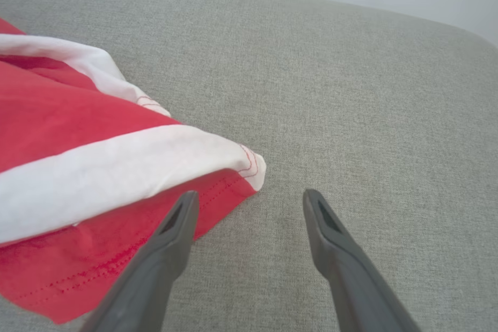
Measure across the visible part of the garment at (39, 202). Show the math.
Actual span ~ 15.5 cm
Edge pixels: (2, 294), (102, 50)
Span in pixels = sqrt((102 - 2)**2 + (294 - 50)**2) = 264 px
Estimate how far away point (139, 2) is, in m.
0.232
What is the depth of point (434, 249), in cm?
16.6
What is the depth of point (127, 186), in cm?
11.9
